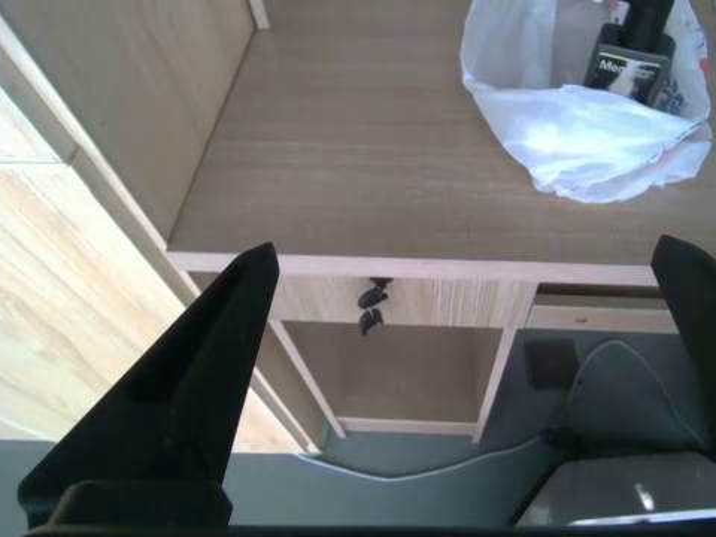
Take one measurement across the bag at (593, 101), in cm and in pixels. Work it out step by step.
Actual size ≈ 19.5 cm
Endpoints: (476, 101), (709, 101)
Apparent size = 709 - 476 = 233 px
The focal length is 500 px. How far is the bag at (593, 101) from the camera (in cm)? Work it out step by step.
Distance = focal length × actual size / apparent size = 500 × 19.5 / 233 = 41.8 cm
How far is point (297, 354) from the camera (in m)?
0.643
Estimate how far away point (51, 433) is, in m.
0.868
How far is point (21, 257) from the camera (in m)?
0.386
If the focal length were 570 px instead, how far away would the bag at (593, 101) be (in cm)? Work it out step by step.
Distance = focal length × actual size / apparent size = 570 × 19.5 / 233 = 47.7 cm
